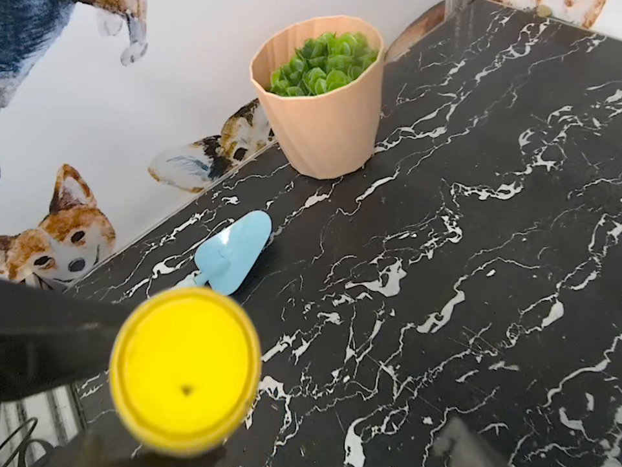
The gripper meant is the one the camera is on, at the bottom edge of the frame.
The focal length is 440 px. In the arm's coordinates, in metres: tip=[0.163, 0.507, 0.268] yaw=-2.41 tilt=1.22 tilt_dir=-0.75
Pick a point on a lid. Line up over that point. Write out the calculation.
Lid: pixel (185, 372)
Where the gripper would land: (279, 455)
Gap right in the image ≈ -0.014 m
Gap up in the image ≈ 0.010 m
Image right, in the arm's axes = (cos(yaw), sin(yaw)) = (cos(-2.41), sin(-2.41)) = (-0.744, -0.668)
Image up, in the arm's axes = (-sin(yaw), cos(yaw)) = (0.668, -0.744)
Move = gap right * image right + gap up * image up = -0.014 * (-0.744, -0.668) + 0.010 * (0.668, -0.744) = (0.017, 0.002) m
Target = tip + move = (0.163, 0.507) + (0.017, 0.002) = (0.180, 0.509) m
Length of the move = sqrt(0.017^2 + 0.002^2) = 0.017 m
Lined up to begin with (within 0.02 m)? 0.017 < 0.02, so yes
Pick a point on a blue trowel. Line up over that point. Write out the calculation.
Blue trowel: pixel (235, 251)
Where the gripper would land: (279, 455)
Gap right in the image ≈ -0.104 m
Gap up in the image ≈ 0.242 m
Image right, in the arm's axes = (cos(yaw), sin(yaw)) = (cos(-2.41), sin(-2.41)) = (-0.744, -0.668)
Image up, in the arm's axes = (-sin(yaw), cos(yaw)) = (0.668, -0.744)
Move = gap right * image right + gap up * image up = -0.104 * (-0.744, -0.668) + 0.242 * (0.668, -0.744) = (0.239, -0.111) m
Target = tip + move = (0.163, 0.507) + (0.239, -0.111) = (0.402, 0.396) m
Length of the move = sqrt(0.239^2 + (-0.111)^2) = 0.264 m
Lined up to begin with (within 0.02 m)? 0.264 >= 0.02, so no
